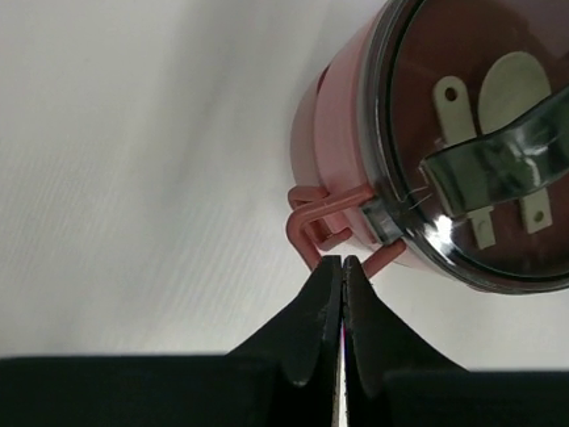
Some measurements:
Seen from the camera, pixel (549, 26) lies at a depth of 18.8 centimeters.
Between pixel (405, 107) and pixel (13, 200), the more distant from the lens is pixel (13, 200).
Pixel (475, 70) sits 18.7 centimeters from the camera.
